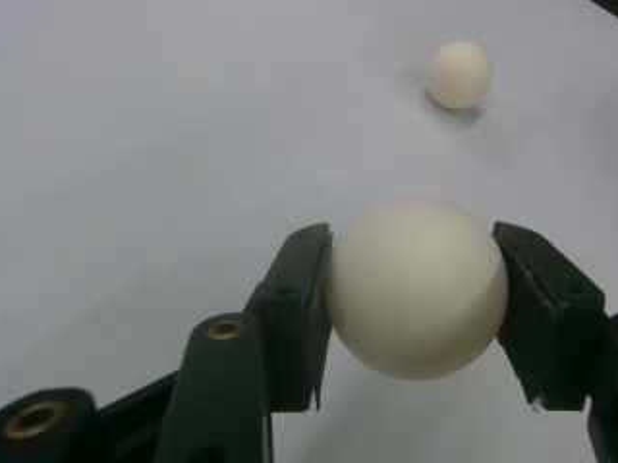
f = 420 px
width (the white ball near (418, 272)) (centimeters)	3.3
